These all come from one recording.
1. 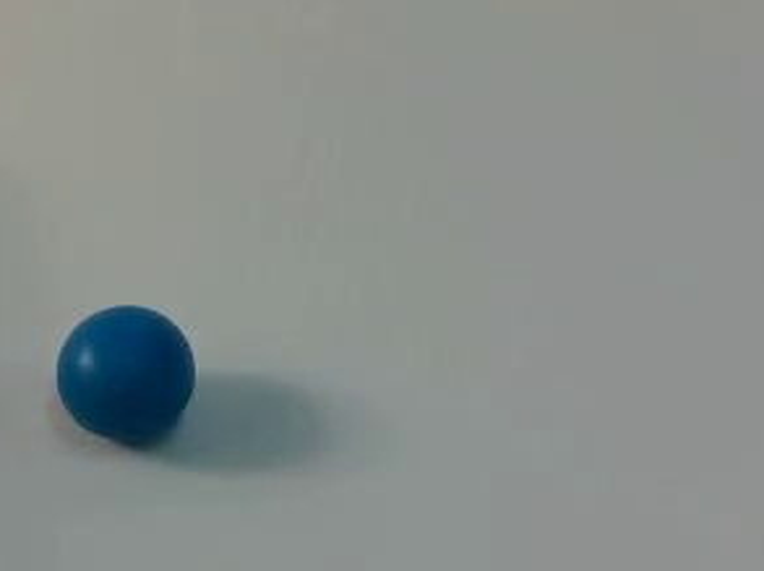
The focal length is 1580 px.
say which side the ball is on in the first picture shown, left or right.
left
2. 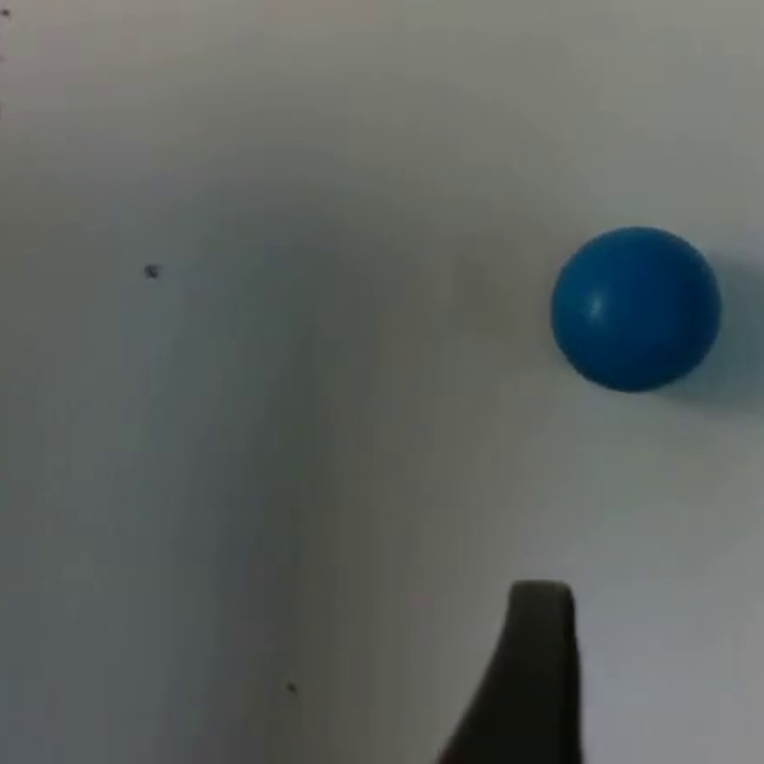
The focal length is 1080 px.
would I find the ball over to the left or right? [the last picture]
right
